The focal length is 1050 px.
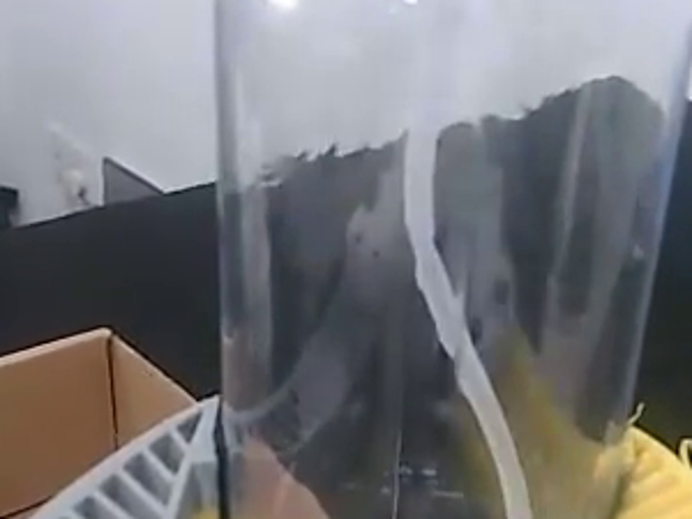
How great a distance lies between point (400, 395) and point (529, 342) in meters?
0.014

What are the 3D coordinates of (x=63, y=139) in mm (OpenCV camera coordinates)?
(-399, -170, 1479)

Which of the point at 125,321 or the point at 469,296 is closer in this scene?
the point at 469,296

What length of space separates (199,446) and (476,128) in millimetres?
51

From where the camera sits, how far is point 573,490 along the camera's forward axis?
107mm

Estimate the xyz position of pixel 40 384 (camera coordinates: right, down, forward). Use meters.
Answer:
(-0.090, 0.037, 0.312)

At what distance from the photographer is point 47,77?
4.786ft

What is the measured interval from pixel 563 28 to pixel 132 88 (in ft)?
4.071

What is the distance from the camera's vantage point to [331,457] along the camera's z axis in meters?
0.107

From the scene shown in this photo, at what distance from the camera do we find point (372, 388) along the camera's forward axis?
10.3cm

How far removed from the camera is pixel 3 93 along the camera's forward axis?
1574 mm

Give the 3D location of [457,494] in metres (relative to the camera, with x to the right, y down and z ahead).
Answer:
(0.011, 0.024, 0.105)

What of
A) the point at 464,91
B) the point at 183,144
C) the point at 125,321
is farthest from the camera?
the point at 183,144

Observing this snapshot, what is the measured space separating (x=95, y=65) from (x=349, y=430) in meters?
1.299

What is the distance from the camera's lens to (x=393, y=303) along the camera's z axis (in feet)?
0.325

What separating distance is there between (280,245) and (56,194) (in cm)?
150.8

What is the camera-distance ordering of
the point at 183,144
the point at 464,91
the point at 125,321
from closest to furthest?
the point at 464,91
the point at 125,321
the point at 183,144

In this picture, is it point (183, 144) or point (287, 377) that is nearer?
point (287, 377)

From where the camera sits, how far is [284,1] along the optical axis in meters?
0.089

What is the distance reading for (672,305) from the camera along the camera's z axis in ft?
1.577

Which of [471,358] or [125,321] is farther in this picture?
[125,321]

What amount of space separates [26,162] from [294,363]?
1.578 meters

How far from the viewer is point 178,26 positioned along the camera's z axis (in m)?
1.160
